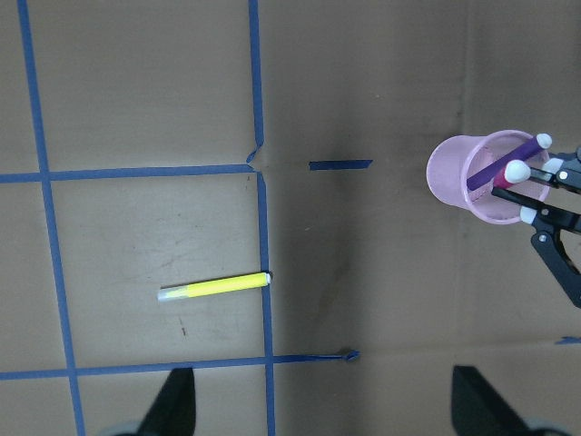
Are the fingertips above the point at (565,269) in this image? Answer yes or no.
No
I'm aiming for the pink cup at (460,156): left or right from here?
Right
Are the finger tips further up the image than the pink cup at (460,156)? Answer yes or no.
No
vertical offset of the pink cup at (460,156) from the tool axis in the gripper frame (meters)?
0.093 m up
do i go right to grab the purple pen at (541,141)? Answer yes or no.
Yes
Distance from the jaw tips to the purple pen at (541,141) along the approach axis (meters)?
Around 0.229 m
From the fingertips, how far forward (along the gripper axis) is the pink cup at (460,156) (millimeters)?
Around 265 mm
